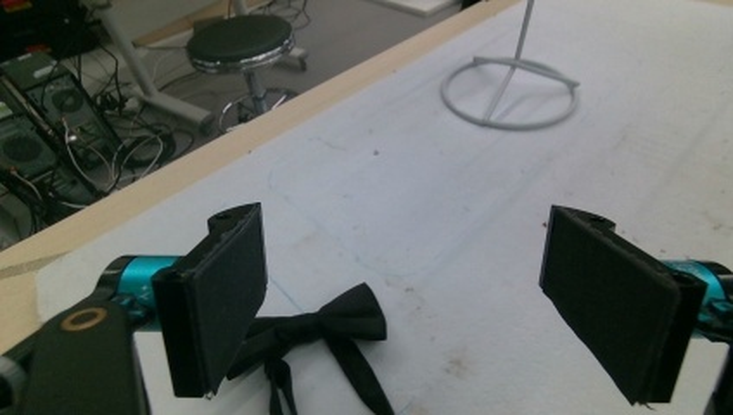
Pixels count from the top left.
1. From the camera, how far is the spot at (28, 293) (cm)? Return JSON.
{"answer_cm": 29.2}
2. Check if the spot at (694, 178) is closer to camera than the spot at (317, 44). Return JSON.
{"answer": true}
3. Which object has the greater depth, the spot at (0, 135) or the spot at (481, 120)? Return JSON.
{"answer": "spot at (0, 135)"}
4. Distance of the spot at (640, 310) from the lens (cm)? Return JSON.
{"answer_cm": 6.8}
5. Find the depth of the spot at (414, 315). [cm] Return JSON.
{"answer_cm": 23.6}
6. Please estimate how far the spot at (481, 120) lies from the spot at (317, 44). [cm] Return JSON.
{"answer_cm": 180.5}
